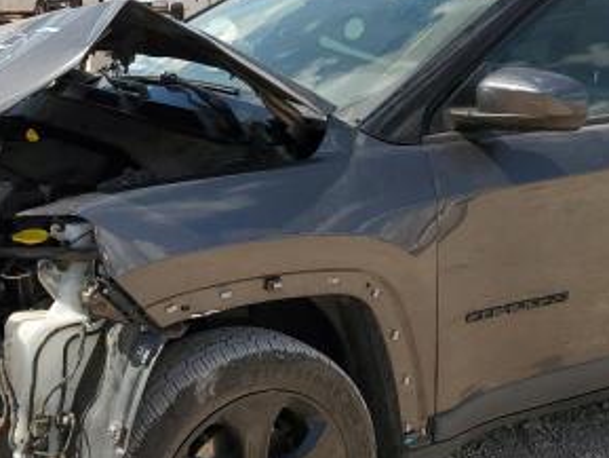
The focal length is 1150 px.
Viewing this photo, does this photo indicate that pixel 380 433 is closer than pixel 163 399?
No

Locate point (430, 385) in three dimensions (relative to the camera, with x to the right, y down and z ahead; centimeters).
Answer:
(37, 46, 334)

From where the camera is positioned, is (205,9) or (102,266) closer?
(102,266)

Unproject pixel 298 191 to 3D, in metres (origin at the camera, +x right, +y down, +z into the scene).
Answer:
(-0.02, -0.10, 3.04)

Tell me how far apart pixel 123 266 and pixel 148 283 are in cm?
8

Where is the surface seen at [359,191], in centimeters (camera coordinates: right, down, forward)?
(15, -10, 312)

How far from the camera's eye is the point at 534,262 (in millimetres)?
3476

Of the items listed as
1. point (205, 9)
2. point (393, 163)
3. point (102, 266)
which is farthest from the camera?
point (205, 9)

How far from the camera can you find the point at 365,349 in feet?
10.6

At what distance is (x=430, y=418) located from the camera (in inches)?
133

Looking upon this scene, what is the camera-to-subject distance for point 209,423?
291 centimetres

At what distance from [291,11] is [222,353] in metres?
1.63

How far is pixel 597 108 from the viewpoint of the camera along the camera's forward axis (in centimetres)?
372

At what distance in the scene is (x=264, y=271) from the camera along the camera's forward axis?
2.94m

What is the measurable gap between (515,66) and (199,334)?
1.23 metres

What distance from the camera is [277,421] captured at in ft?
10.3

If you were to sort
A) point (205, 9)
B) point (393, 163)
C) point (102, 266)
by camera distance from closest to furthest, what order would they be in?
point (102, 266) → point (393, 163) → point (205, 9)

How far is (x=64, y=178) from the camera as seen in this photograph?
3.16 metres

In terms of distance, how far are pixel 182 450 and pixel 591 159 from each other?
1.60 metres

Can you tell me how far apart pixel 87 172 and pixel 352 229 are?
744 millimetres

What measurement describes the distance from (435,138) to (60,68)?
1077mm

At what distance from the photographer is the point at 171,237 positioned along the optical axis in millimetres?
2807
